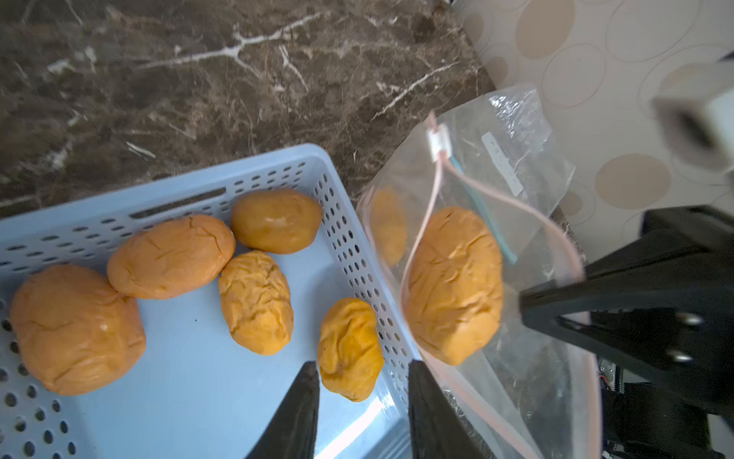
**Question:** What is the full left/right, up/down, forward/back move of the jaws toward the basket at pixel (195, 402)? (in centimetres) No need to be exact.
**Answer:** left: 15 cm, down: 14 cm, forward: 7 cm

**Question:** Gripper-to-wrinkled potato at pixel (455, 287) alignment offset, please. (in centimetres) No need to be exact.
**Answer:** right: 5 cm, up: 0 cm

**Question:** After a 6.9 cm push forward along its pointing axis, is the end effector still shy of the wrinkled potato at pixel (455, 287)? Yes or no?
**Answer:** no

